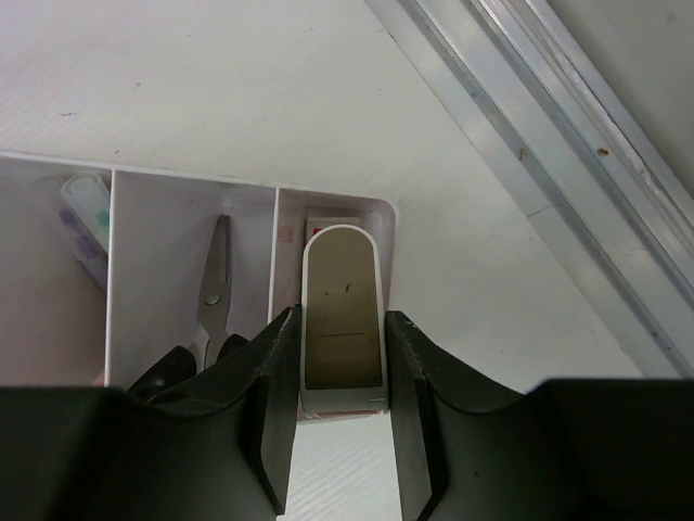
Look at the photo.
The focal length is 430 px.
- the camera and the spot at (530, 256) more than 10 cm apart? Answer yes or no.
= Yes.
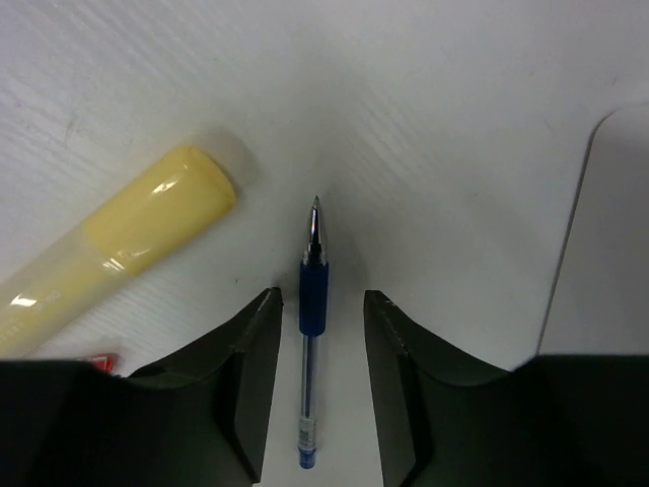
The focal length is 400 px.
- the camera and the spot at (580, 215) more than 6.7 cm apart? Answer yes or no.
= Yes.
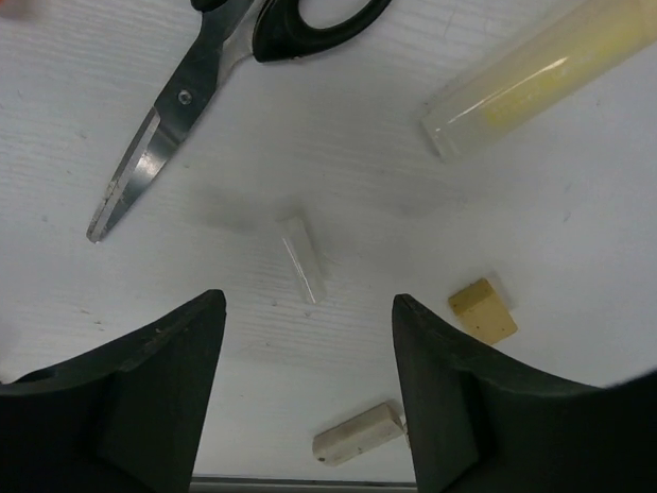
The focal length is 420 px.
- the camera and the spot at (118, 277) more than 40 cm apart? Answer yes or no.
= No.
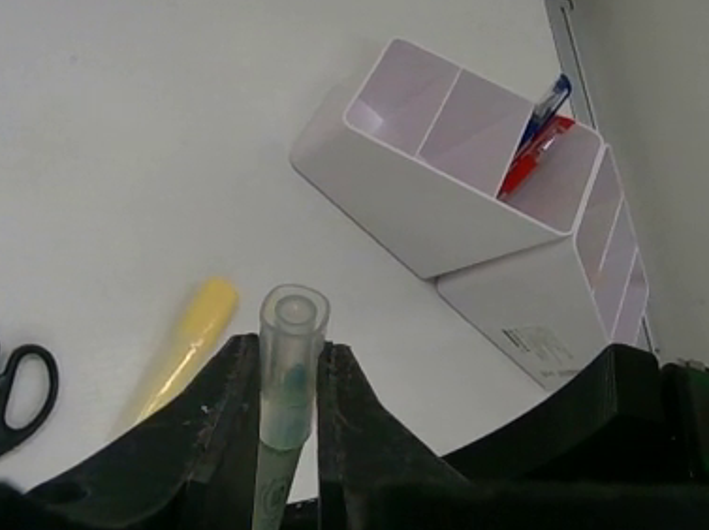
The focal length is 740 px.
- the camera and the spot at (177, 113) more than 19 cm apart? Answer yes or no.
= Yes.
